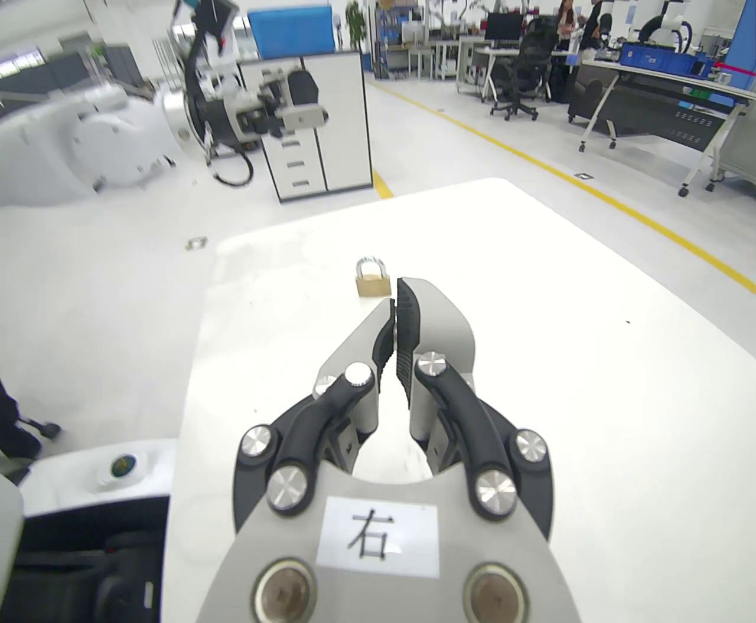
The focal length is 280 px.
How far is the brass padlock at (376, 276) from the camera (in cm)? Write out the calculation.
Real size ≈ 4.1 cm
Edges: (356, 277), (388, 276)
Size in pixels = sqrt((388 - 356)^2 + (277 - 276)^2) = 32 px
Distance = focal length * real size / size in pixels = 280 * 4.1 / 32 = 35.9 cm
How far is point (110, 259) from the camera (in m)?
1.882
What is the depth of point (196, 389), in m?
0.305
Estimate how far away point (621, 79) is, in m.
2.341
